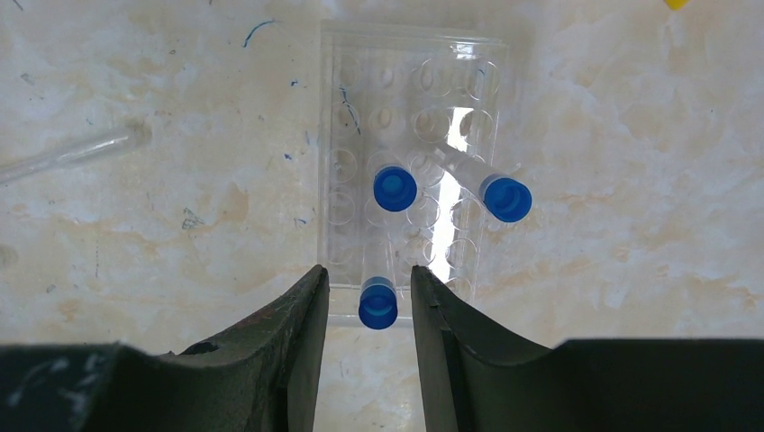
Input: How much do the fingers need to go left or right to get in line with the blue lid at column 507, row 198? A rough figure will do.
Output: Right: 4 cm
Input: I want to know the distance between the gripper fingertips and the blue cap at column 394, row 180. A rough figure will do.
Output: 5 cm
